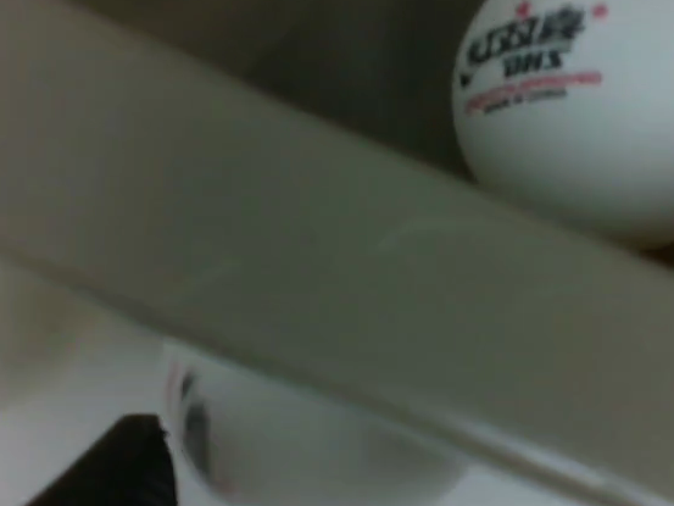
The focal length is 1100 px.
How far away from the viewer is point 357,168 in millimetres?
60

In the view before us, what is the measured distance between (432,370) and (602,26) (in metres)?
0.070

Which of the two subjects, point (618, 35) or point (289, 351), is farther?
point (618, 35)

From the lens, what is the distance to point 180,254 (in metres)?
0.059

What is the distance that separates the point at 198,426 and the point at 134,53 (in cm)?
5.9

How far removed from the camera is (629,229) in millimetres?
123

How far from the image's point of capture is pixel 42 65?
0.195 feet

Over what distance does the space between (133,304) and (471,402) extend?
19mm

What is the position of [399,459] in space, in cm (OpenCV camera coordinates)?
(0.6, 2.1, 11.1)

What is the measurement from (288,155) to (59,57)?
13mm

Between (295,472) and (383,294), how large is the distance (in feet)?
0.180

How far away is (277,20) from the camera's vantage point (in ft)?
0.498

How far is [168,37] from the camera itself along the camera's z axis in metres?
0.150

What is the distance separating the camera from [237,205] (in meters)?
0.060

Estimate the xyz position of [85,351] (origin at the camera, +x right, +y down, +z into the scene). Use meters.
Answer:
(-0.033, 0.013, 0.146)

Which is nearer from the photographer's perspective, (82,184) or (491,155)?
(82,184)

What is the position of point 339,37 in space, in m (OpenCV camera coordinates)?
(0.000, -0.030, 0.152)

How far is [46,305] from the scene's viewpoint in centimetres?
11.7

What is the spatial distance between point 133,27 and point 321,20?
26 mm

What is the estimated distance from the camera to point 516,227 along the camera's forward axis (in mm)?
60

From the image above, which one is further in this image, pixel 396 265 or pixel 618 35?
pixel 618 35
